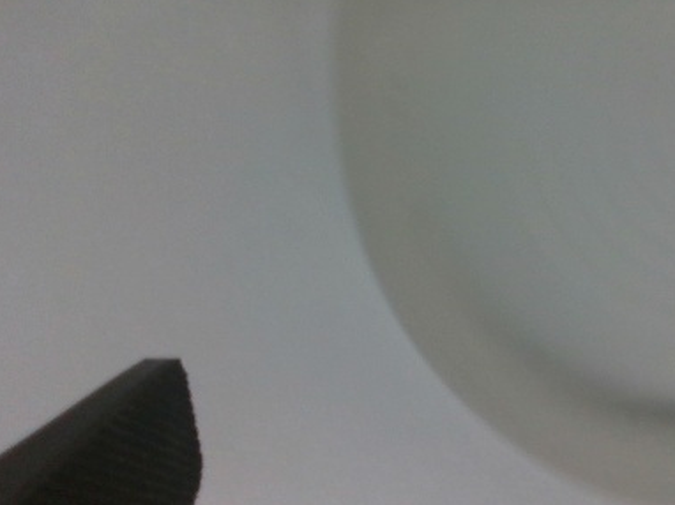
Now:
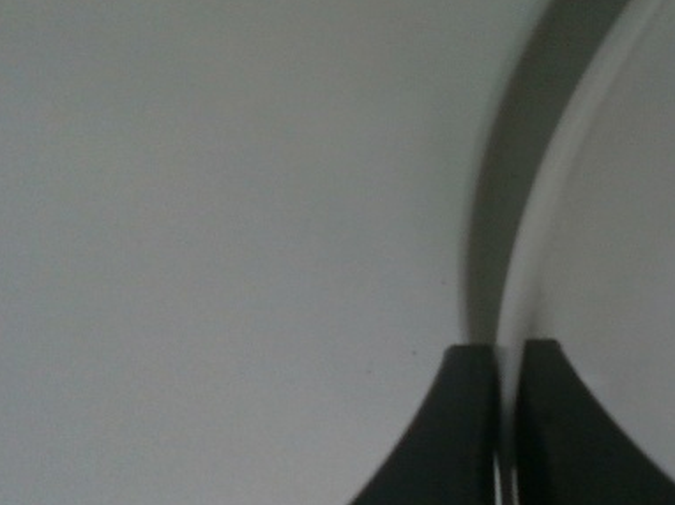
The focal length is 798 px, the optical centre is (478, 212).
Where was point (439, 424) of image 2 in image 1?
on the gripper
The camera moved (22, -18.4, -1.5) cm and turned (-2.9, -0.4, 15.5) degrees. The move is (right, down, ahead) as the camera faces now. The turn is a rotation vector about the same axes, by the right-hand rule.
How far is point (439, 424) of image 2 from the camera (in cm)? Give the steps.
Same point in image 1: it moves with the camera, so can't triangulate
Depth by eye ≈ 9.8 cm
